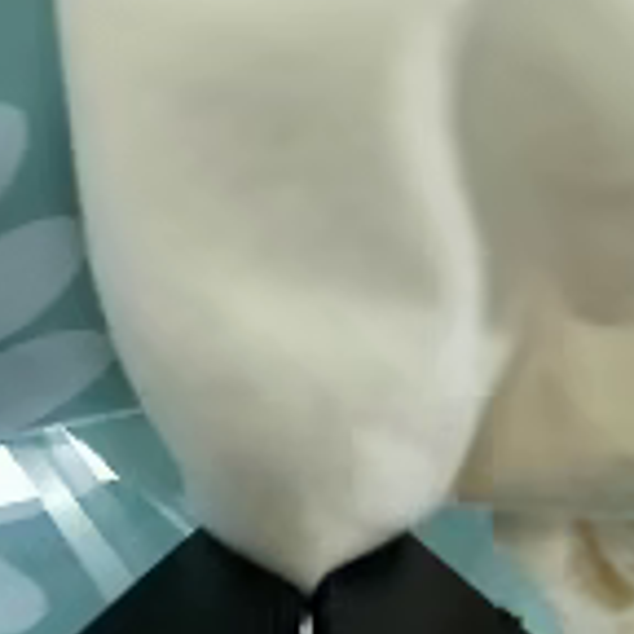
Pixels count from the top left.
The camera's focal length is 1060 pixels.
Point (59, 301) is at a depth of 6 in.
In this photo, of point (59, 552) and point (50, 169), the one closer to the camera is point (50, 169).
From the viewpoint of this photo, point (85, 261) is 6 in away.
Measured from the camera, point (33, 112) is 6 in away.
